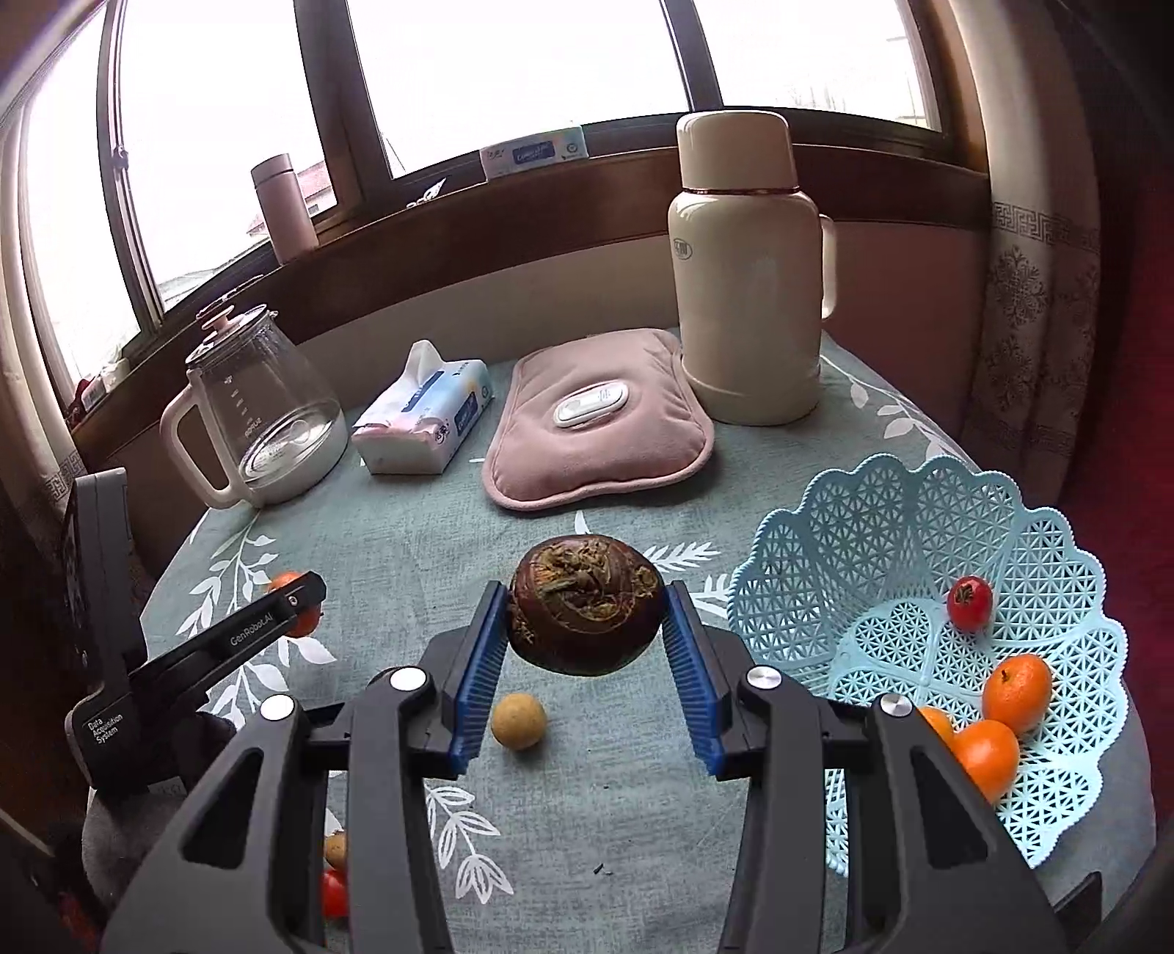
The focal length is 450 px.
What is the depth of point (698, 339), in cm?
33.8
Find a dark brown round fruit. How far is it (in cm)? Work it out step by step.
Position in the image: (585, 597)
Edges: (511, 605), (665, 605)
Size in pixels = 665 - 511 = 154 px
Real size ~ 4.0 cm
Distance from the camera = focal length * real size / size in pixels = 450 * 4.0 / 154 = 11.7 cm
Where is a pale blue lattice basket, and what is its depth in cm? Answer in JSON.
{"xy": [841, 584], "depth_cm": 20.4}
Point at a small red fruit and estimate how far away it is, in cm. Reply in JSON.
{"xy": [960, 607], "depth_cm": 16.1}
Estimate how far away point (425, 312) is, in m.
0.530
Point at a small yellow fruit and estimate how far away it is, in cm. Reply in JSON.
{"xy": [519, 717], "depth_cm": 18.2}
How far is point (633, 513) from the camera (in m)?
0.290
